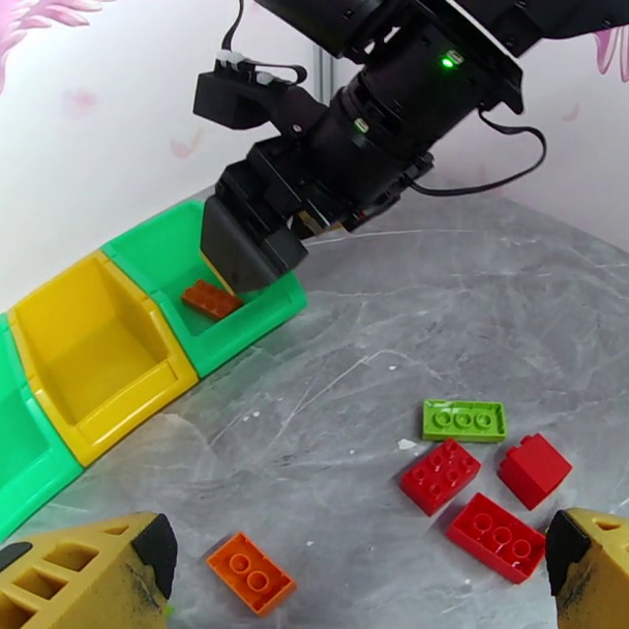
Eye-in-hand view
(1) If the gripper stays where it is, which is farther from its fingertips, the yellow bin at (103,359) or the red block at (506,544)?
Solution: The yellow bin.
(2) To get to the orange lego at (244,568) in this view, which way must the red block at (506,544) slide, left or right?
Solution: Left.
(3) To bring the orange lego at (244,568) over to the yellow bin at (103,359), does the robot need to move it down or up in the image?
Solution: Up.
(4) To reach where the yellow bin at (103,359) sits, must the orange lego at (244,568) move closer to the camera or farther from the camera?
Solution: Farther.
